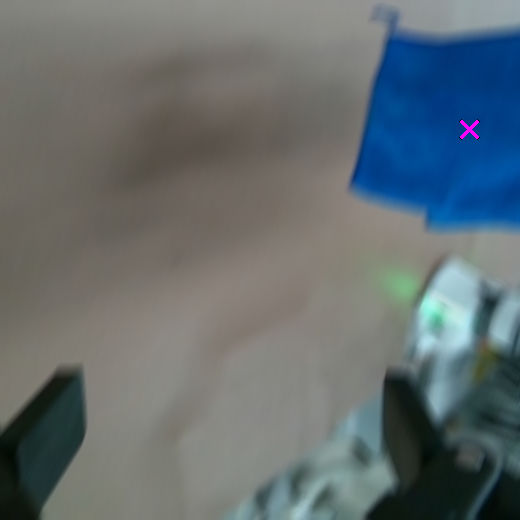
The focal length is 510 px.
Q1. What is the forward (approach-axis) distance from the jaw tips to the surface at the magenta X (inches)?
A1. ~7.7 in

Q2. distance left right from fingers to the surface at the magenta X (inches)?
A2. 6.0 in to the right

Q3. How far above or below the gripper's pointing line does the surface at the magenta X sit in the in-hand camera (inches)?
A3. 4.0 in up

